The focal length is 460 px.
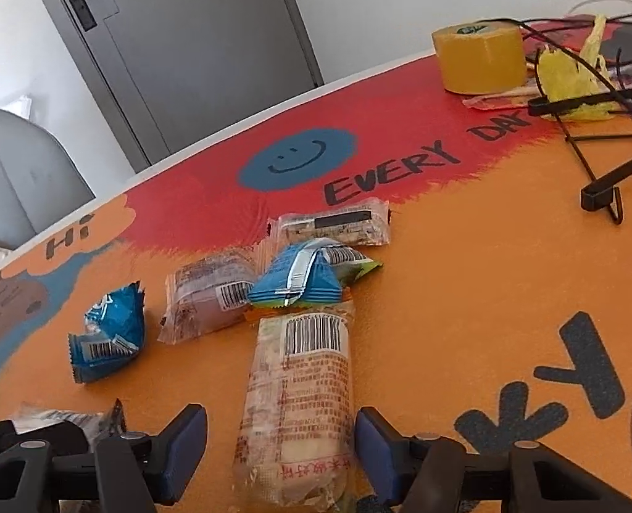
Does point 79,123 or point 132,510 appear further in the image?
point 79,123

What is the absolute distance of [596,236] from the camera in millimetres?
198

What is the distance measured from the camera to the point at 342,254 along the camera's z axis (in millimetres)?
204

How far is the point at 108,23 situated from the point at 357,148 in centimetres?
154.2

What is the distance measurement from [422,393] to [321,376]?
0.04m

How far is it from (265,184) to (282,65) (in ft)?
5.29

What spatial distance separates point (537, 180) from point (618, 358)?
0.413ft

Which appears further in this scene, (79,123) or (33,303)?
(79,123)

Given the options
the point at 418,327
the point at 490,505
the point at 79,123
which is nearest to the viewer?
the point at 490,505

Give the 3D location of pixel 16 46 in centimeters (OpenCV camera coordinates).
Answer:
(-105.6, -80.5, 129.4)

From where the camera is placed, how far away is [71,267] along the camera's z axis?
1.069ft

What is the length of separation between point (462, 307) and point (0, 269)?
0.42m

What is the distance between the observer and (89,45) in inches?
55.75

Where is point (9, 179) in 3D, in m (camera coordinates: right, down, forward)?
(-0.570, -0.162, 0.724)

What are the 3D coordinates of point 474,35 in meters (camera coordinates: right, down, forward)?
(0.128, -0.178, 0.323)

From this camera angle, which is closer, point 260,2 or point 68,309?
point 68,309

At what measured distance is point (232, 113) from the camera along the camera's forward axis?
1.79 meters

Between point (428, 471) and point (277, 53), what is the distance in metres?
1.87

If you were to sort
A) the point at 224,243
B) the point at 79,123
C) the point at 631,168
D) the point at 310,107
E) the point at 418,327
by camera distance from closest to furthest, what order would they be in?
the point at 418,327 < the point at 631,168 < the point at 224,243 < the point at 310,107 < the point at 79,123

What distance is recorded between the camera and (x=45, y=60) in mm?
1373

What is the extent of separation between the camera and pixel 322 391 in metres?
0.14

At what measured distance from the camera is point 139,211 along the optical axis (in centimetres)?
36.1

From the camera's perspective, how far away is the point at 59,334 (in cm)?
26.2
